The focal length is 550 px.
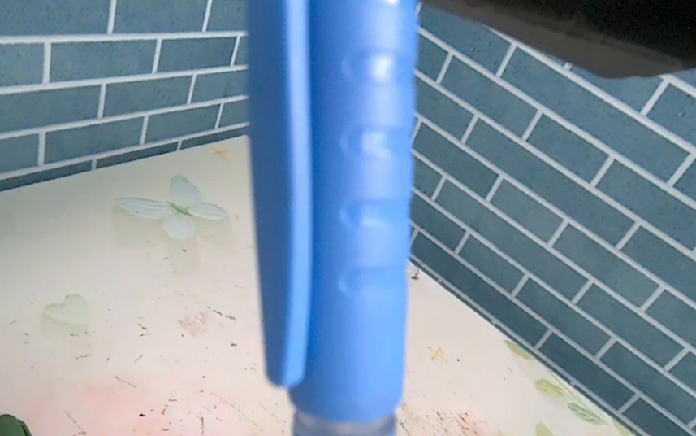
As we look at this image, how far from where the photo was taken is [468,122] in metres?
0.70

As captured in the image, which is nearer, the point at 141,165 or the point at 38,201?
the point at 38,201

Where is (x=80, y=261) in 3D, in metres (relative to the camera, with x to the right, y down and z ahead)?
(-0.239, 0.038, 0.478)

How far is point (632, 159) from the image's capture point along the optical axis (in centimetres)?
61.7

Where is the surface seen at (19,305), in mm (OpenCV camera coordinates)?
(-259, 65, 418)

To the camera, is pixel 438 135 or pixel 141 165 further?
pixel 438 135

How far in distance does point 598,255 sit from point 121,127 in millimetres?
561

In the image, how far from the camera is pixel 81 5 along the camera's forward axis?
1.632 ft

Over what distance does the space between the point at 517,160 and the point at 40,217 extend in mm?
523

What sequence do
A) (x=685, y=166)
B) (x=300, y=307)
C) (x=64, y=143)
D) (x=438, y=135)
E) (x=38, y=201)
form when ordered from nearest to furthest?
(x=300, y=307), (x=38, y=201), (x=64, y=143), (x=685, y=166), (x=438, y=135)

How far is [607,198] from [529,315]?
0.17 meters

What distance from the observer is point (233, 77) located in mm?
719

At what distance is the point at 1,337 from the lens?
38.9cm

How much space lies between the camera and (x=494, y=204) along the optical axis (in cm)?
70.6

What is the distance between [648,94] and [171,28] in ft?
1.64

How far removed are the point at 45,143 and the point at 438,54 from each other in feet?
1.47

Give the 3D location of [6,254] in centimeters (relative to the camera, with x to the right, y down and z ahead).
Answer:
(-28.8, 3.0, 45.1)

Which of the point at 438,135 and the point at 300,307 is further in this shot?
the point at 438,135

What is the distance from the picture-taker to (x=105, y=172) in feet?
1.94

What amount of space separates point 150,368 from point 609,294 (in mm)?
528

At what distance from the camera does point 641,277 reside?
0.64 meters

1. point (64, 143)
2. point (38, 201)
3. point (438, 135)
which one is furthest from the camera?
point (438, 135)

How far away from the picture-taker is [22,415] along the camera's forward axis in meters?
0.35
